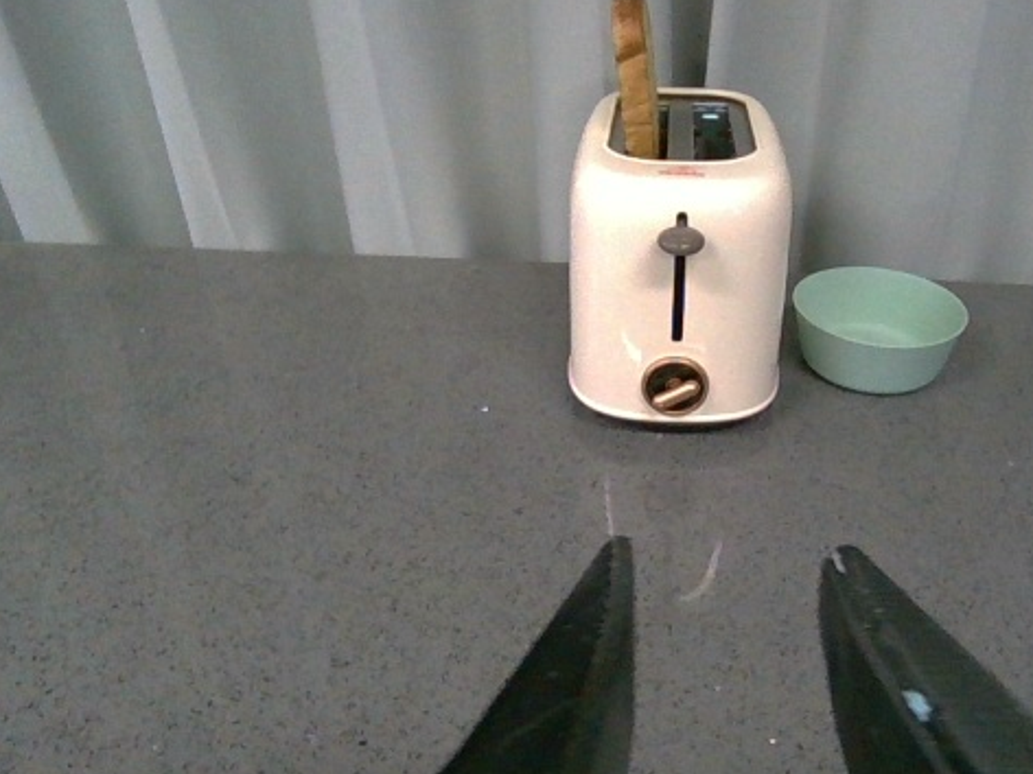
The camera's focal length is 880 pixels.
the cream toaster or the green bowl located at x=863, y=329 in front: The cream toaster.
